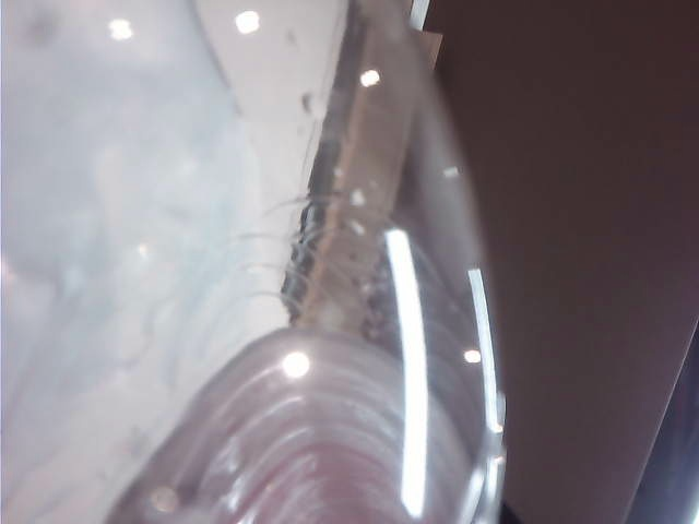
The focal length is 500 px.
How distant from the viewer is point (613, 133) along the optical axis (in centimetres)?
41.4

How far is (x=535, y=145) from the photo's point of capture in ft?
1.529

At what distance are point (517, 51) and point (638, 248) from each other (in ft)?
0.722

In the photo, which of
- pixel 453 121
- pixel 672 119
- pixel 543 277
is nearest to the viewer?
pixel 672 119

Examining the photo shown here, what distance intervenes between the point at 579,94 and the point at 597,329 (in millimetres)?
206

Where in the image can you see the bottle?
(329,415)

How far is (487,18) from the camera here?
487 mm

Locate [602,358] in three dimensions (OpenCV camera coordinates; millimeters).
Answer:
(193, 77, 391)

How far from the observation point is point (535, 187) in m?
0.458

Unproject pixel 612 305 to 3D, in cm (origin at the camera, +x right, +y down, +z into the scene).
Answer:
(20.1, 3.5, 39.2)

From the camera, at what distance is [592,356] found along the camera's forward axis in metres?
0.397

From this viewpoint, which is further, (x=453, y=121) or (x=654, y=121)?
(x=453, y=121)

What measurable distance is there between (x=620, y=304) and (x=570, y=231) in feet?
0.244

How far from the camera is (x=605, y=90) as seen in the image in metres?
0.424

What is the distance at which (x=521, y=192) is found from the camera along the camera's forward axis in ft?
1.532

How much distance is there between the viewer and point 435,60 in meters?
0.497

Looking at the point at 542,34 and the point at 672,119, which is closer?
the point at 672,119

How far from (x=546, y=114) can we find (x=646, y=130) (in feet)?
0.306
